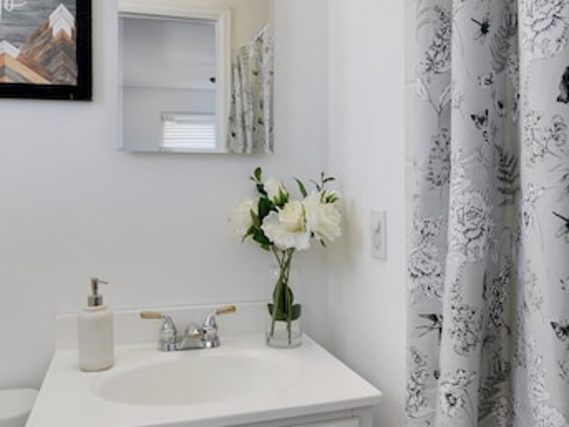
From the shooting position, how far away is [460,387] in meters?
0.83

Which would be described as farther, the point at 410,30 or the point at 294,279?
the point at 294,279

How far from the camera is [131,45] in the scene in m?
1.31

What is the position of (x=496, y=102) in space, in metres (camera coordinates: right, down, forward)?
(0.35, -0.18, 0.84)

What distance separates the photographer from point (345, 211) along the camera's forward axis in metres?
1.41

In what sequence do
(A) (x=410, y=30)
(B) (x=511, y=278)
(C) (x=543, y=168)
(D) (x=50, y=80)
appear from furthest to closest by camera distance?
(D) (x=50, y=80)
(A) (x=410, y=30)
(B) (x=511, y=278)
(C) (x=543, y=168)

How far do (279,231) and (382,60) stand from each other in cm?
48

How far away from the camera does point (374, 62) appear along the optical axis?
1231 millimetres

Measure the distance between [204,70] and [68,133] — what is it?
1.29ft

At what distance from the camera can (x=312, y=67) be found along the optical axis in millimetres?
1486

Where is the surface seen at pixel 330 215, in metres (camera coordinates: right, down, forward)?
(0.11, 0.00, 1.28)

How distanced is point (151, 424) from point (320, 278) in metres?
0.72

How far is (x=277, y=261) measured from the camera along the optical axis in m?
1.44

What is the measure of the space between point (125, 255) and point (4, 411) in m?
0.44

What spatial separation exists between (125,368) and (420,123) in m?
0.85

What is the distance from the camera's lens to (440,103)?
36.2 inches

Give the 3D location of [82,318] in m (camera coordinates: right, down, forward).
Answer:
(-0.46, 0.24, 1.15)

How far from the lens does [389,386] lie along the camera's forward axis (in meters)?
1.18

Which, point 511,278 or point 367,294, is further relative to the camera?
point 367,294

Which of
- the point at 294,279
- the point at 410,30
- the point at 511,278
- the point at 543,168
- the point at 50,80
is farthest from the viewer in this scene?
the point at 294,279

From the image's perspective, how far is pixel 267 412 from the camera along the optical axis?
963mm

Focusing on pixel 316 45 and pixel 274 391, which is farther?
pixel 316 45

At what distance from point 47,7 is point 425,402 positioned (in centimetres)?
125
